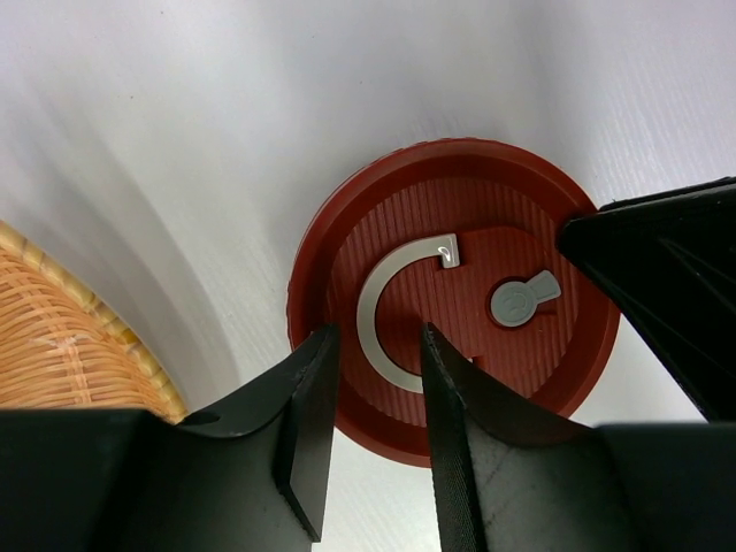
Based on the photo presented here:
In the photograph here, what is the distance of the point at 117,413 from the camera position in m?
0.035

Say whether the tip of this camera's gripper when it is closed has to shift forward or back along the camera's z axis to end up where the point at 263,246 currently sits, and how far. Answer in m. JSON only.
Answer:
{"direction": "forward", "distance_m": 0.052}

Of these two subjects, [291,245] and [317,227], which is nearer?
[317,227]

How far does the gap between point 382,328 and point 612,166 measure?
0.472ft

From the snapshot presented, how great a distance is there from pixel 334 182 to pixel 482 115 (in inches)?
2.88

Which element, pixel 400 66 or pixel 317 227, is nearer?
pixel 317 227

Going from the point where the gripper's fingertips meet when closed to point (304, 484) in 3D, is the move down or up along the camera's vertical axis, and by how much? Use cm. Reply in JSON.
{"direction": "down", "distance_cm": 1.9}

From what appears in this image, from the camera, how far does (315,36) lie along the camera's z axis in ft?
0.619

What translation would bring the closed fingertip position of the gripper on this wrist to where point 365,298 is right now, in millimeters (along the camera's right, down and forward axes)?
(-4, -12, -2)

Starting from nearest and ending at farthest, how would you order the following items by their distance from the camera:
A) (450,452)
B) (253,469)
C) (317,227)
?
(253,469)
(450,452)
(317,227)

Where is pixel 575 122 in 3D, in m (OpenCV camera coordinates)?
(0.093, -0.071, 0.206)

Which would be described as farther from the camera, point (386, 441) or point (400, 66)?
point (400, 66)

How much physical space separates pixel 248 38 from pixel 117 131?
68 millimetres

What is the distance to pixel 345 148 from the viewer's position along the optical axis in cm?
19.8

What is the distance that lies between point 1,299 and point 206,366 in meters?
0.081

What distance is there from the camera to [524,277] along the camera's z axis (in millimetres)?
152

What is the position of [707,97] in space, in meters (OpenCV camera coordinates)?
(0.158, -0.085, 0.210)

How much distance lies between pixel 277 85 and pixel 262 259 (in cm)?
7.5

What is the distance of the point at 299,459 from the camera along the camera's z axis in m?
0.076

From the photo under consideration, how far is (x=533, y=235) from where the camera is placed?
151 millimetres

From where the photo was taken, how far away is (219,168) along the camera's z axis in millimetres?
194

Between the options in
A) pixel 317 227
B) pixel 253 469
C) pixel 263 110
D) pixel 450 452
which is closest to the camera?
pixel 253 469

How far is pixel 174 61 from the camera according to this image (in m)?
0.185

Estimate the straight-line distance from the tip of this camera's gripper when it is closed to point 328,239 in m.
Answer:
0.035

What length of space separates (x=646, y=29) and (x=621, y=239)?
135 mm

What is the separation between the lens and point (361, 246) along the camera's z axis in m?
0.148

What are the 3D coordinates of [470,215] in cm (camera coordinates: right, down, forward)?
(3.2, -2.0, 14.8)
